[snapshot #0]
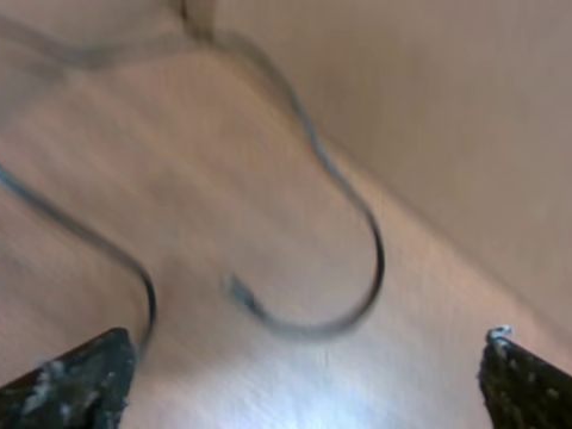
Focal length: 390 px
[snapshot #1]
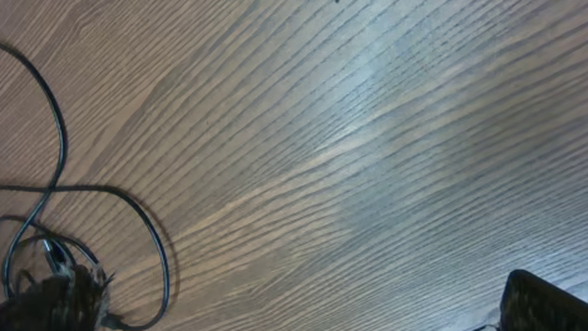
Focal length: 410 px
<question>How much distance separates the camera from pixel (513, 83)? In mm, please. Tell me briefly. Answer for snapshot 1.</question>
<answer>Around 253 millimeters.</answer>
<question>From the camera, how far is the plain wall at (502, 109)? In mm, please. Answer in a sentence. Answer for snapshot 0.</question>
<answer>The depth is 254 millimeters.</answer>
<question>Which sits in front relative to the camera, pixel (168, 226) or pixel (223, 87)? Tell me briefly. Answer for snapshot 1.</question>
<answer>Looks like pixel (223, 87).</answer>
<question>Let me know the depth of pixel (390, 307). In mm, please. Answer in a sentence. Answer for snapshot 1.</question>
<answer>The depth is 320 millimeters.</answer>
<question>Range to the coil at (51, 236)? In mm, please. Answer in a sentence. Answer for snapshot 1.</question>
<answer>The coil at (51, 236) sits about 430 millimeters away.</answer>
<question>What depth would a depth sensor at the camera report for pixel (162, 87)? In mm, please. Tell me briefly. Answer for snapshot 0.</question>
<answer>Maybe 373 millimeters.</answer>
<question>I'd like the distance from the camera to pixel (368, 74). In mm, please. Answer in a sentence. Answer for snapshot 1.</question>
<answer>It's about 283 millimeters away.</answer>
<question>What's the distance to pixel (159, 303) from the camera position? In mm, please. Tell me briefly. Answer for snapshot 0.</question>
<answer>308 millimeters, roughly.</answer>
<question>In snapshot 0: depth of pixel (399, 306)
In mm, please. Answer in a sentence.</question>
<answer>The camera is 353 millimeters from pixel (399, 306).</answer>
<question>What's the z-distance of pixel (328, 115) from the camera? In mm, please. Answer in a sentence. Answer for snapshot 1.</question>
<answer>I'd estimate 300 millimeters.</answer>
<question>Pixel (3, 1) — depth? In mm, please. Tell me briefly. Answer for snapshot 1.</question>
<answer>382 millimeters from the camera.</answer>
